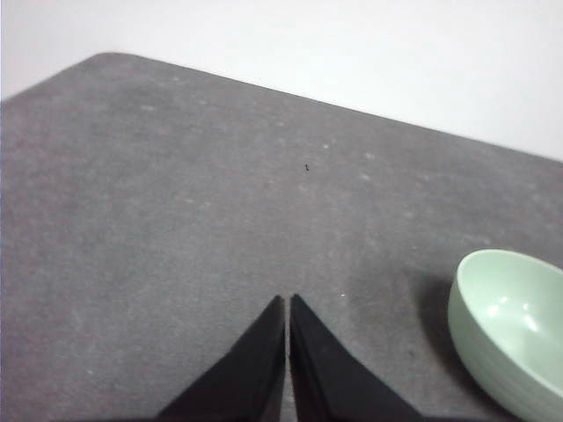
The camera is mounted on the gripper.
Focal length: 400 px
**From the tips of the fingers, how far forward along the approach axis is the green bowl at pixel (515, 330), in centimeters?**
15.2

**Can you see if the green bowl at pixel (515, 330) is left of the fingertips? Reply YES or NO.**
NO

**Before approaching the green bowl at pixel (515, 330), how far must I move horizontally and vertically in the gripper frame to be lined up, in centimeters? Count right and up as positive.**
17.4, -12.2

